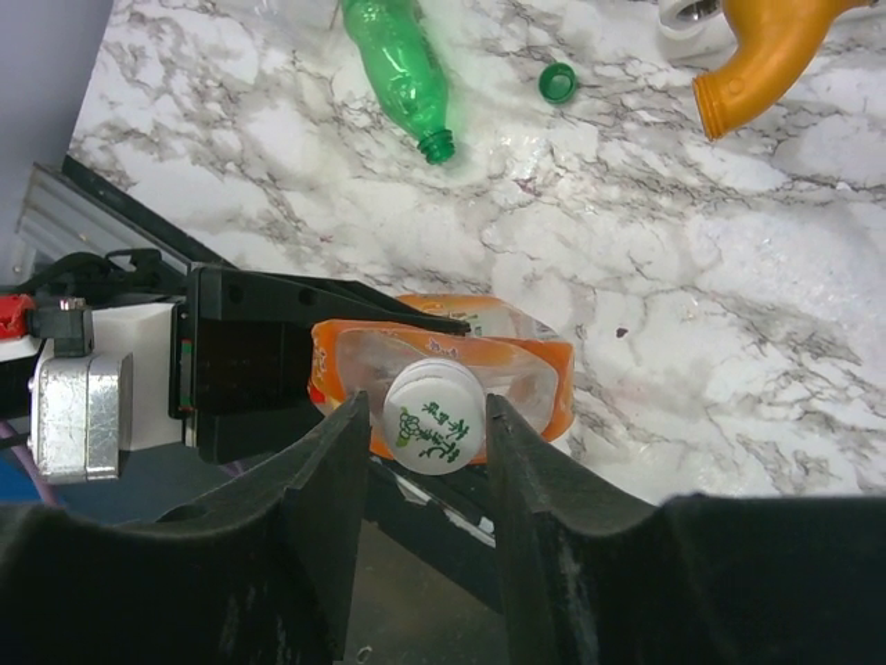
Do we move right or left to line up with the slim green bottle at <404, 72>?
left
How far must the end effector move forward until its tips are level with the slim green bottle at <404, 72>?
about 36.6 centimeters
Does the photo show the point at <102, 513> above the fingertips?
no
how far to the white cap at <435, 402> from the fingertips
about 0.3 centimeters
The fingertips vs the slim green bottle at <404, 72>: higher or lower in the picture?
lower
